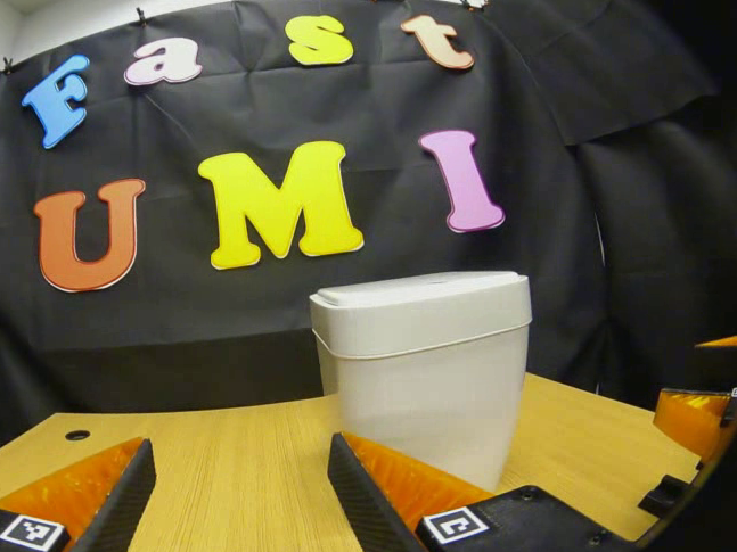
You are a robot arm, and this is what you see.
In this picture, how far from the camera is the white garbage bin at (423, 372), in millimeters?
about 270 mm
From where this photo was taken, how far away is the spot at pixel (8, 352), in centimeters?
about 49.8 cm
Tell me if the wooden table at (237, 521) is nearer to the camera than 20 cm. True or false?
false
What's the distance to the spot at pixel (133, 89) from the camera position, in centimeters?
about 66.5 cm
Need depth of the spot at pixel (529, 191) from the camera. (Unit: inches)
about 35.0 in
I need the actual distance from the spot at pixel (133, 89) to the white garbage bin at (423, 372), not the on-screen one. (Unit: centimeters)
about 94.8 cm
